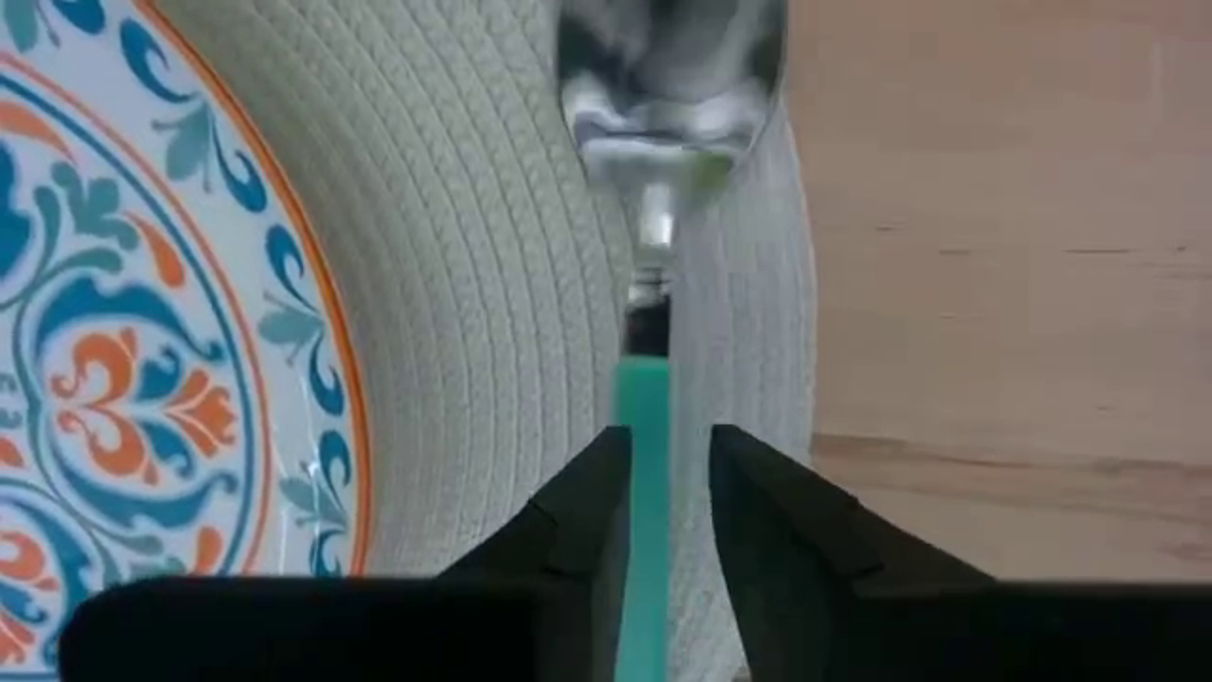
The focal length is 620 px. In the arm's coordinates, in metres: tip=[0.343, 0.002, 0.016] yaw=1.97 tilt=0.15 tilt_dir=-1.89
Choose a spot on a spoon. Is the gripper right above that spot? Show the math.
Spoon: at (654, 408)
Spot straight below the gripper: (669, 426)
Offset right in the picture: about -0.004 m
Offset up in the picture: about 0.004 m
Picture right, in the arm's axes = (cos(yaw), sin(yaw)) = (cos(1.97), sin(1.97)) = (-0.389, 0.921)
Picture up, in the arm's axes = (-sin(yaw), cos(yaw)) = (-0.921, -0.389)
Move = offset right * picture right + offset up * picture up = -0.004 * (-0.389, 0.921) + 0.004 * (-0.921, -0.389) = (-0.002, -0.005) m
Target = tip + move = (0.343, 0.002) + (-0.002, -0.005) = (0.341, -0.003) m
Distance to move = sqrt((-0.002)^2 + (-0.005)^2) = 0.005 m
Lined up (within 0.02 m)? 0.005 < 0.02, so yes
